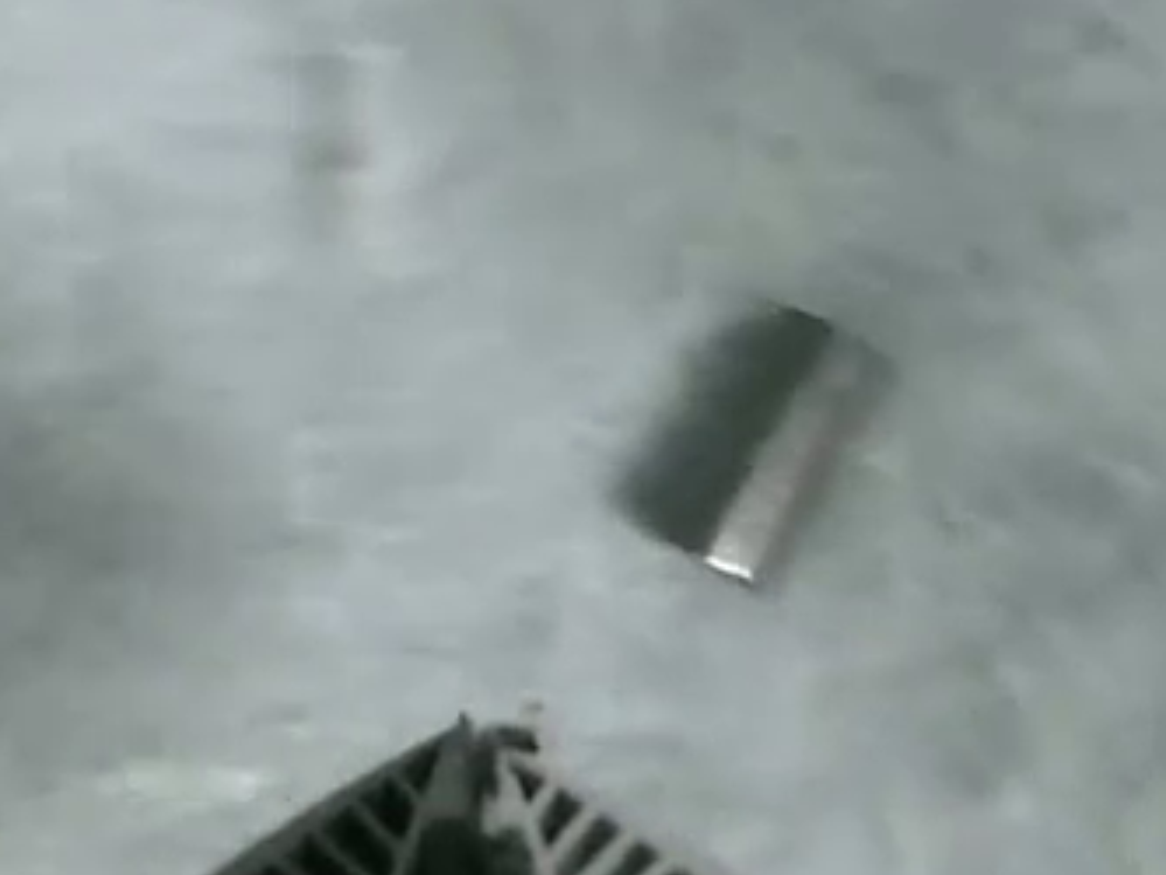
real length of the sleeve at 754,439 (cm) = 3.5
the sleeve at 754,439_width (cm) = 2.4
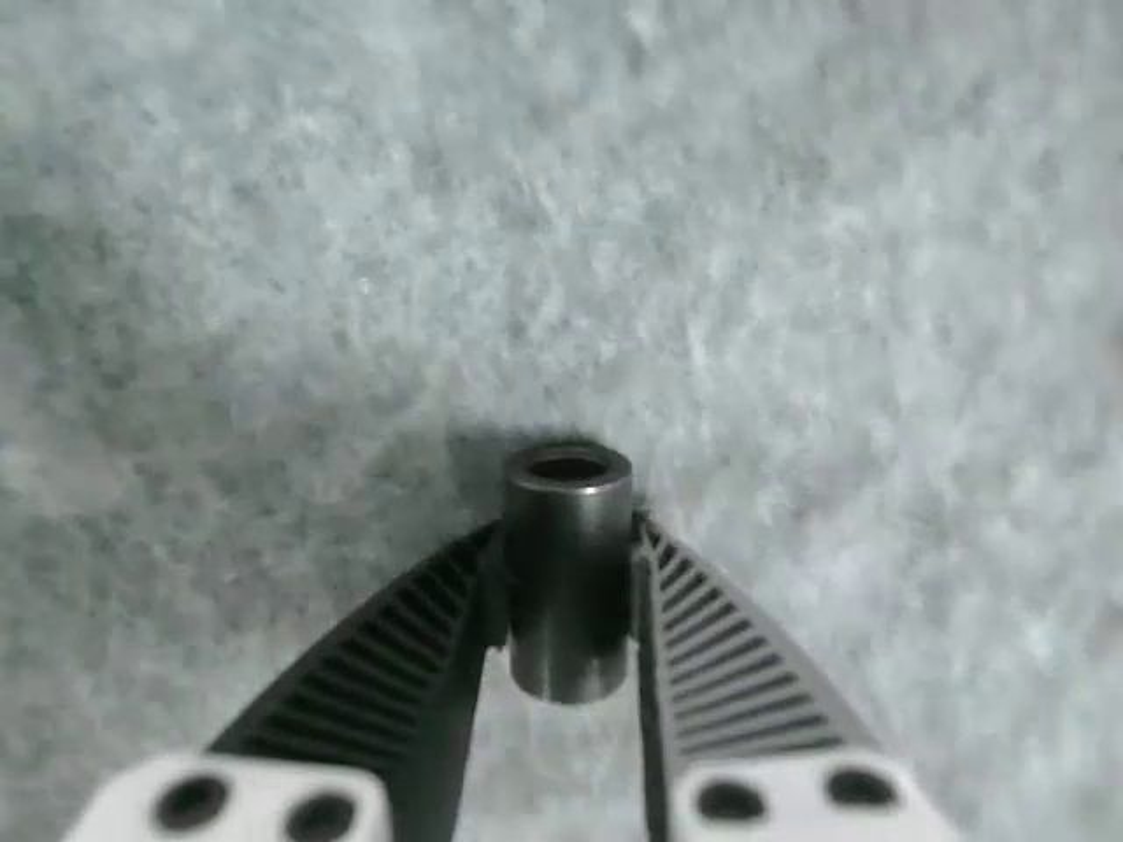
real length of the dark metal sleeve at 565,569 (cm) = 3.8
the dark metal sleeve at 565,569_width (cm) = 1.8
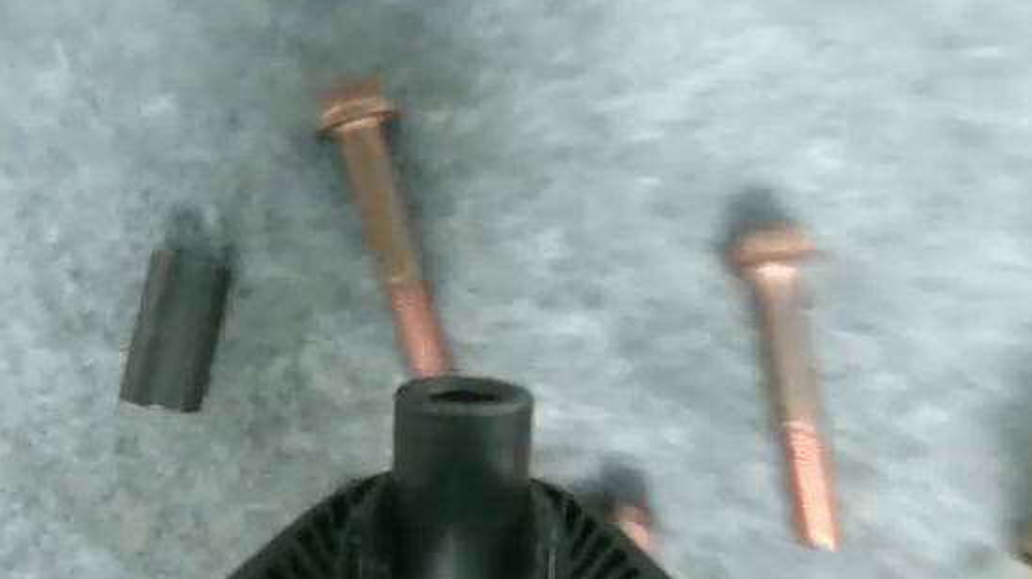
real length of the loose sleeve at 177,328 (cm) = 4.7
the loose sleeve at 177,328_width (cm) = 1.8
